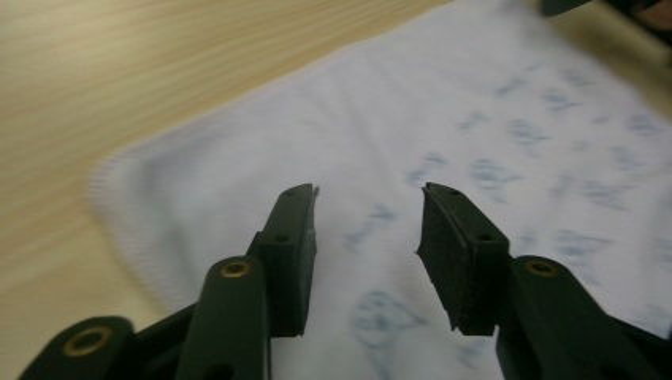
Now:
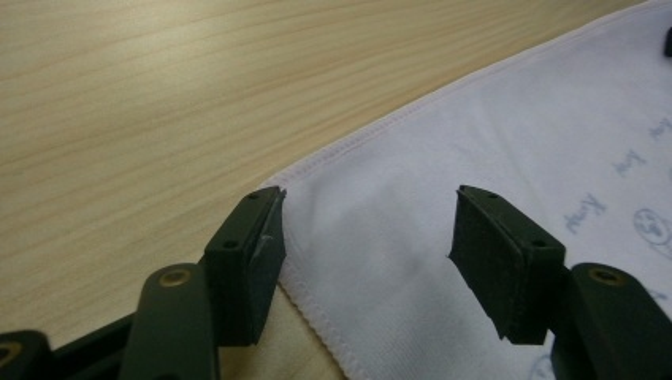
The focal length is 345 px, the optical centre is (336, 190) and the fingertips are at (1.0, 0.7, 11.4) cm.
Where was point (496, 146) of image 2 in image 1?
[346, 116]
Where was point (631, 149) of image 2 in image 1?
[476, 109]
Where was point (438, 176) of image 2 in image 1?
[284, 149]
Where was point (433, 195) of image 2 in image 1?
[279, 167]
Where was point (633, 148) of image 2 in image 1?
[478, 108]
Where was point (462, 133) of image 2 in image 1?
[309, 108]
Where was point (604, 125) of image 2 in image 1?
[456, 88]
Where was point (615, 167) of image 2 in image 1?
[459, 125]
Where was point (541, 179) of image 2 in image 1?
[390, 142]
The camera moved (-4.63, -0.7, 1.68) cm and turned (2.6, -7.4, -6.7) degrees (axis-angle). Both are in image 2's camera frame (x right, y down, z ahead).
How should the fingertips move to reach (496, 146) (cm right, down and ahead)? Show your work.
Match in image 1: (346, 116)
Lens distortion: small
Corrected for the turn = (346, 116) rotated by (-2.6, 7.4, 6.7) degrees = (398, 136)
Disparity in x = 398 − 496 = -98 px
Pixels from centre = 398 − 336 = 62 px
Depth = (focal length × move right − pixels from centre × move ahead) ÷ disparity = (345 × (-4.63) − 62 × 1.68) ÷ (-98) = (-1597.35 − 104.16) ÷ (-98) = -1701.51 ÷ (-98) = 17.4 cm
Right of the camera = (x − centre x) × depth ÷ focal length = (496 − 336) × 17.4 ÷ 345 = 8.1 cm
Down from the camera = (y − centre y) × depth ÷ focal length = (146 − 190) × 17.4 ÷ 345 = -2.2 cm
From the fingertips = (right, down, depth) − fingertips = (8.1, -2.2, 17.4) − (1.0, 0.7, 11.4) = (7.1, -2.9, 6.0) cm
Between the fingers? no
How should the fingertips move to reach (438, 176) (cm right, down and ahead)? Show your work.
Match in image 1: (284, 149)
Lens distortion: small
Corrected for the turn = (284, 149) rotated by (-2.6, 7.4, 6.7) degrees = (333, 162)
Disparity in x = 333 − 438 = -105 px
Pixels from centre = 333 − 336 = -3 px
Depth = (focal length × move right − pixels from centre × move ahead) ÷ disparity = (345 × (-4.63) − (-3) × 1.68) ÷ (-105) = (-1597.35 − (-5.04)) ÷ (-105) = -1592.31 ÷ (-105) = 15.2 cm
Right of the camera = (x − centre x) × depth ÷ focal length = (438 − 336) × 15.2 ÷ 345 = 4.5 cm
Down from the camera = (y − centre y) × depth ÷ focal length = (176 − 190) × 15.2 ÷ 345 = -0.6 cm
From the fingertips = (right, down, depth) − fingertips = (4.5, -0.6, 15.2) − (1.0, 0.7, 11.4) = (3.5, -1.3, 3.8) cm
Between the fingers? no
